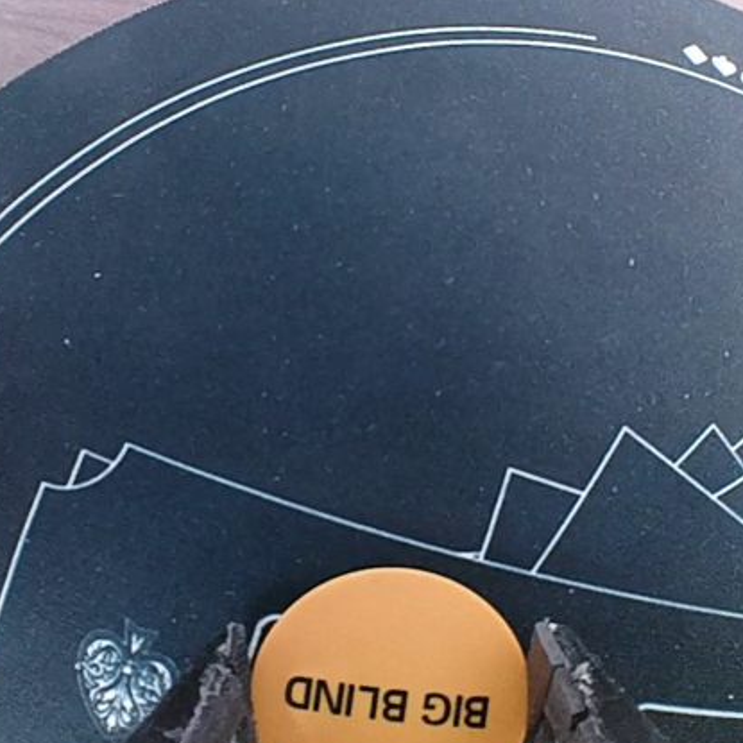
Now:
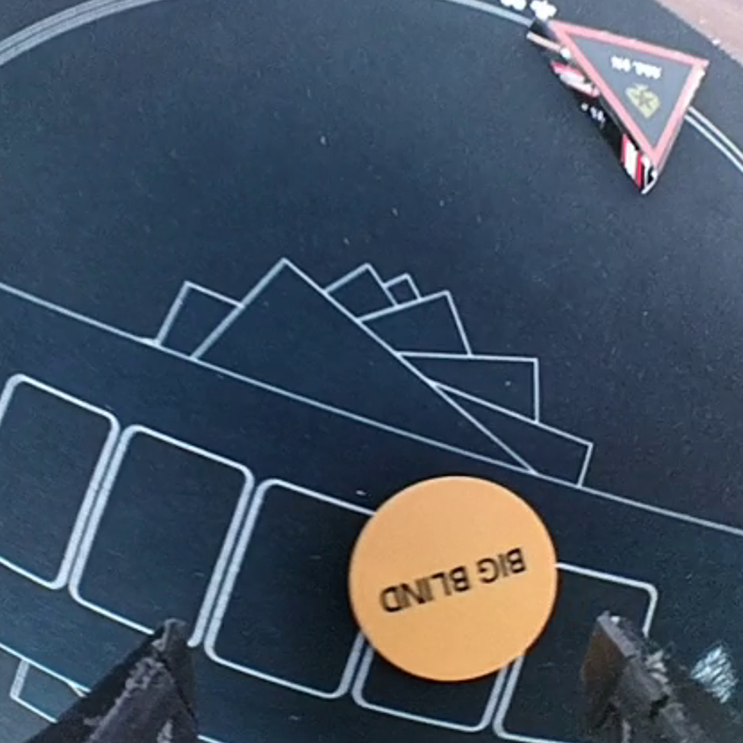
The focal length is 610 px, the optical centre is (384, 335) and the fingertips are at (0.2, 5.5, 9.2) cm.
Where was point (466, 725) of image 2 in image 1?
out of view
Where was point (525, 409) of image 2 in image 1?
out of view
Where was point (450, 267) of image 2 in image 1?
out of view
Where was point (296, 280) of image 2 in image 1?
[642, 453]
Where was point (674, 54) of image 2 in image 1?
out of view
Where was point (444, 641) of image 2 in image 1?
out of view
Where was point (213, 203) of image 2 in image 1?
[520, 351]
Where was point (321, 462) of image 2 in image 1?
[693, 673]
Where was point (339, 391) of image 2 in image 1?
[705, 586]
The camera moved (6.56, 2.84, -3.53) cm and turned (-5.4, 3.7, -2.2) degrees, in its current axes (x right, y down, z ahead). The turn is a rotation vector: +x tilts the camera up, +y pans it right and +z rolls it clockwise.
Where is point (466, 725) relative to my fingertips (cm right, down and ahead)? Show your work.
Match in image 1: out of view, so can't triangulate
Depth ~ 12.3 cm
Right of the camera ~ 1.9 cm
Down from the camera ~ 9.2 cm
From the fingertips = (right, down, depth) - fingertips = (1.9, 9.2, 12.3) - (0.2, 5.5, 9.2) = (1.7, 3.7, 3.1) cm
Is that point where the fingertips would close? no
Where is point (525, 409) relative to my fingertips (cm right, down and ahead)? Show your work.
Match in image 1: out of view, so can't triangulate
Depth ~ 14.9 cm
Right of the camera = (x - centre x) * depth / focal length = (525 - 384) * 14.9 / 610 = 3.4 cm
Down from the camera = (y - centre y) * depth / focal length = (409 - 335) * 14.9 / 610 = 1.8 cm
From the fingertips = (right, down, depth) - fingertips = (3.4, 1.8, 14.9) - (0.2, 5.5, 9.2) = (3.2, -3.7, 5.7) cm
Is that point where the fingertips would close? no
